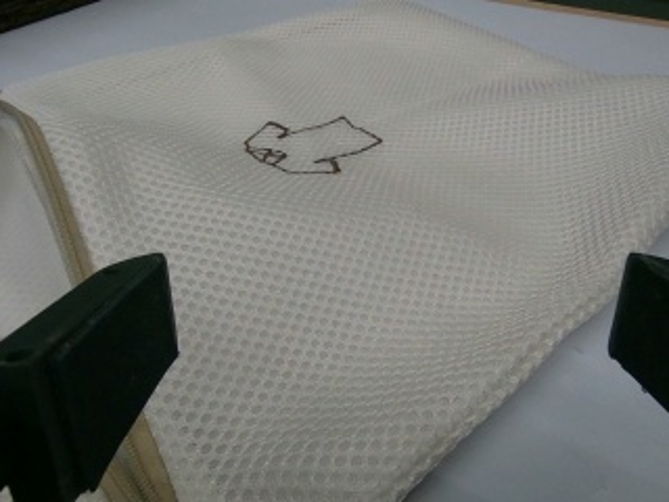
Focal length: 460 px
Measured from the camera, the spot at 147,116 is 251 mm away.
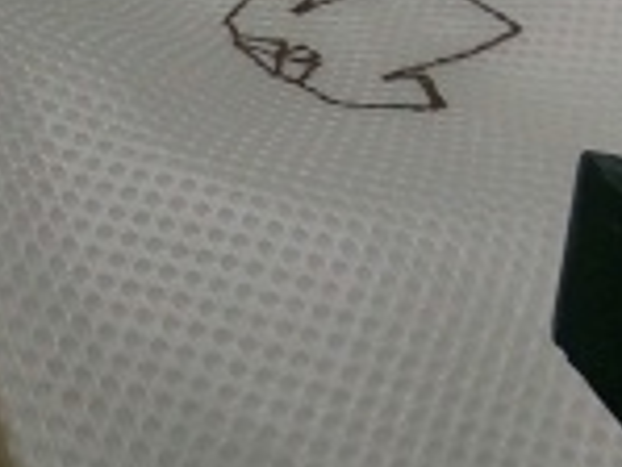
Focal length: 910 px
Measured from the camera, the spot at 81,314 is 143 mm away.
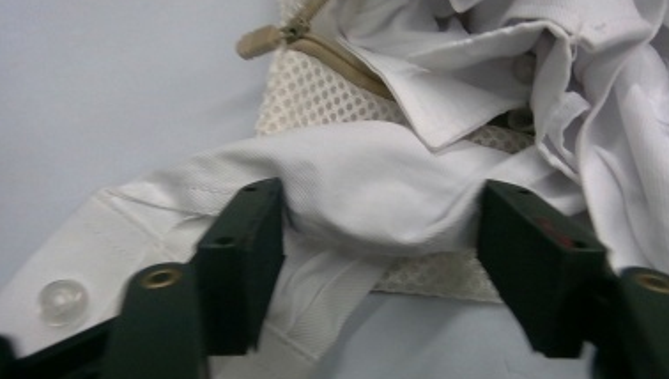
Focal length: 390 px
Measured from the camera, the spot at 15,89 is 174 mm away.
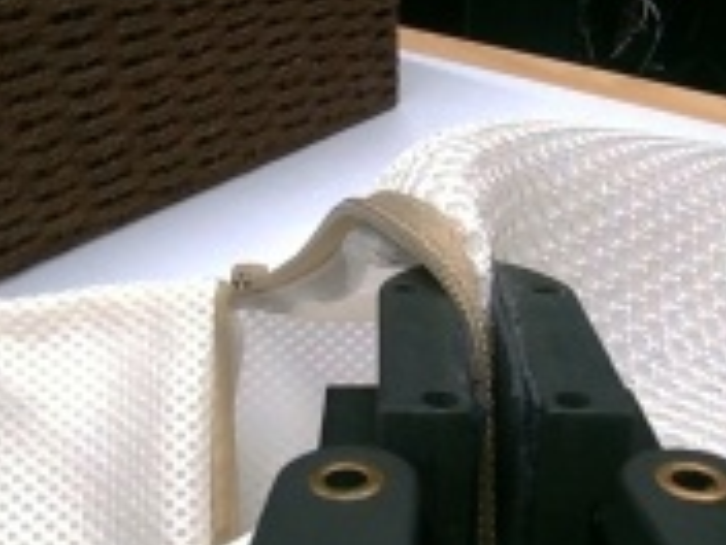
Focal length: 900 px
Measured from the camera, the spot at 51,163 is 370 mm away.
